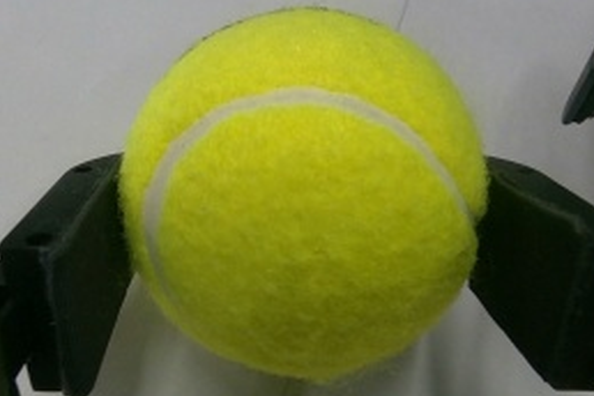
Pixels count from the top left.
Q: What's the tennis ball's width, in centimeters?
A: 5.4
